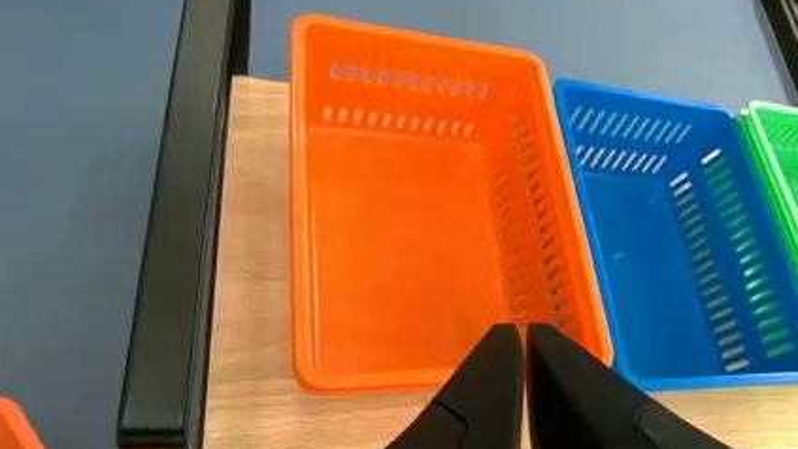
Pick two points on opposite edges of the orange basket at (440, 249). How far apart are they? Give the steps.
Real span ~ 11.2 cm
Opposite edges: (294, 206), (574, 194)
Span in pixels = sqrt((574 - 294)**2 + (206 - 194)**2) = 280 px
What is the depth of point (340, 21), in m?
0.249
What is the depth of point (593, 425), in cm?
6.8
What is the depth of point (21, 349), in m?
0.251
